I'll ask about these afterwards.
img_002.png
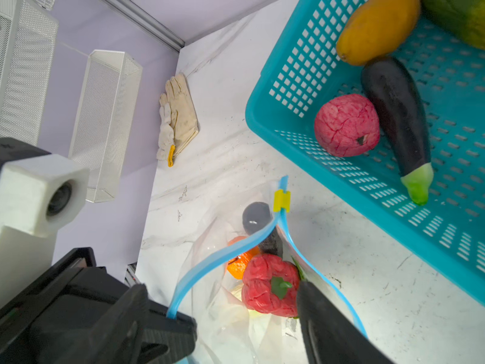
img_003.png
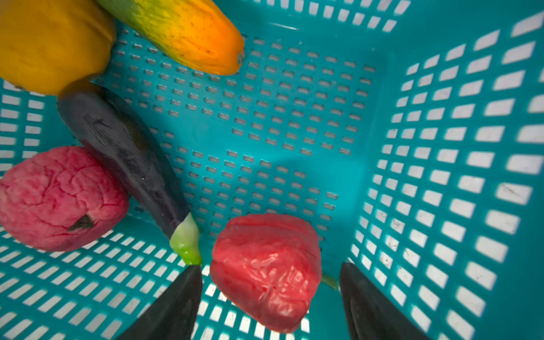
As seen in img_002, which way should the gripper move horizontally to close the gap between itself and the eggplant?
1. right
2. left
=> 1. right
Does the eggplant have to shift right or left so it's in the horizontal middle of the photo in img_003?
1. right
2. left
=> 1. right
